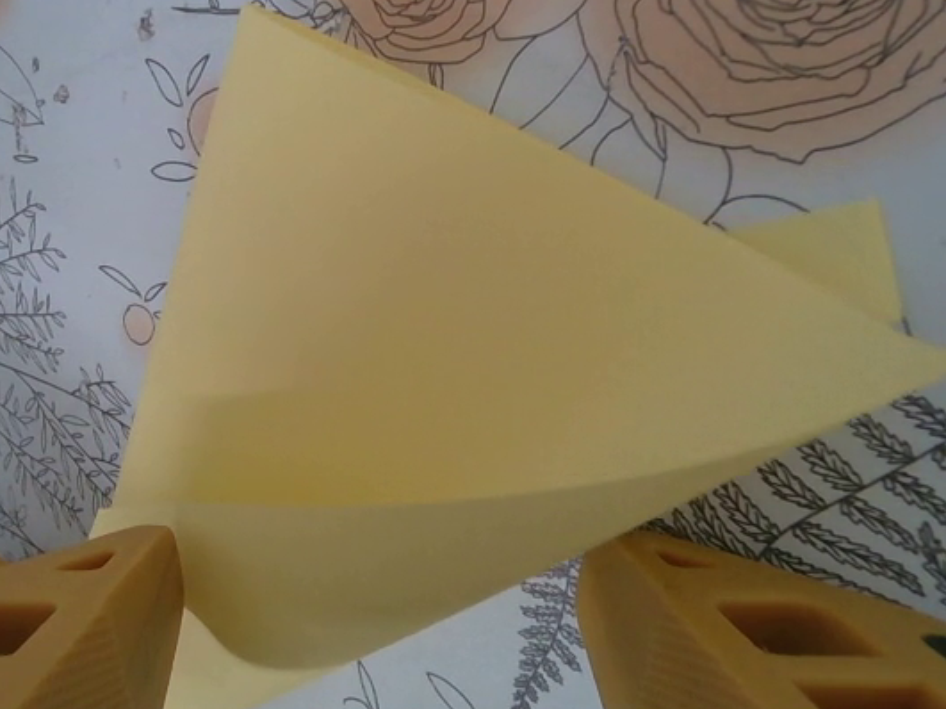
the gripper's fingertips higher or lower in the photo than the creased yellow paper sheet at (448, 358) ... lower
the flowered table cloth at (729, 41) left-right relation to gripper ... right
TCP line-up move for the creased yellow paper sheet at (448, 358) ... right: 0.8 cm, up: 2.4 cm
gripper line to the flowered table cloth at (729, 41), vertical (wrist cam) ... up: 6.4 cm
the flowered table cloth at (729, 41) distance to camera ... 7.4 cm
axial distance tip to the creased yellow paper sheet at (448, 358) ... 1.2 cm
